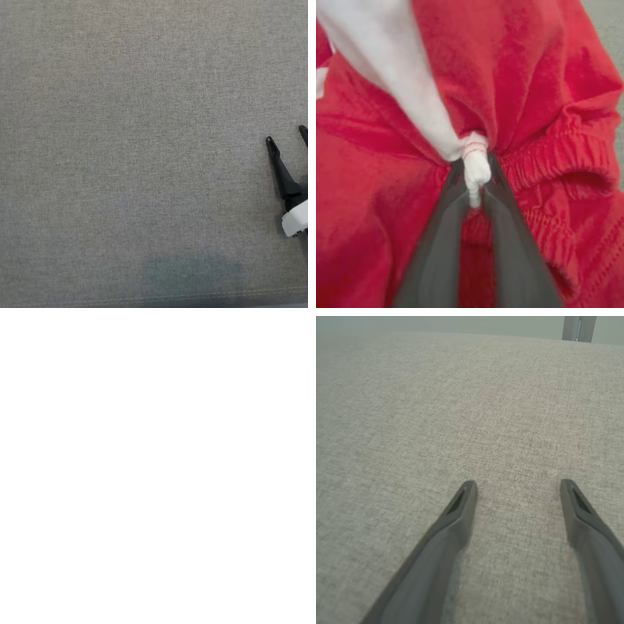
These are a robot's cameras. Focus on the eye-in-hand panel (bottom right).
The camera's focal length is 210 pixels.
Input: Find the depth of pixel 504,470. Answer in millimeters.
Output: 110 millimeters
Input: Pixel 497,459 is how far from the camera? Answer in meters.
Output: 0.116 meters
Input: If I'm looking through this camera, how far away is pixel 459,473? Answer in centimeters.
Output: 11.4 centimeters
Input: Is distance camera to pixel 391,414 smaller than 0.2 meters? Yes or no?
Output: yes
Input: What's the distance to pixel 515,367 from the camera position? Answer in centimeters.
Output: 18.6 centimeters
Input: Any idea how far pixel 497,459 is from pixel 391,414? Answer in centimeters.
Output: 8.9 centimeters
